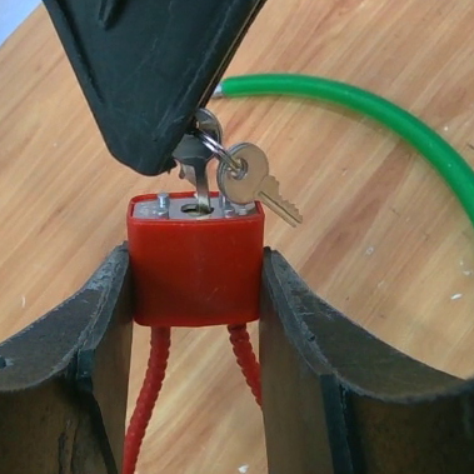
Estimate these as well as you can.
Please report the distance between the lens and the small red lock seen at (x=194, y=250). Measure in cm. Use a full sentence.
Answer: The range from the camera to the small red lock seen at (x=194, y=250) is 13.0 centimeters.
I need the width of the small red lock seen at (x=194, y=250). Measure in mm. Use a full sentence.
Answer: The small red lock seen at (x=194, y=250) is roughly 32 millimeters across.
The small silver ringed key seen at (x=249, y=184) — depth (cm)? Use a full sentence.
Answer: The depth of the small silver ringed key seen at (x=249, y=184) is 13.4 centimeters.
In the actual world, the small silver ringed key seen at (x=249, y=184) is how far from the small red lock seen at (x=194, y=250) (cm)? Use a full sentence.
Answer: Measured in 3D, the distance from the small silver ringed key seen at (x=249, y=184) to the small red lock seen at (x=194, y=250) is 2.1 centimeters.
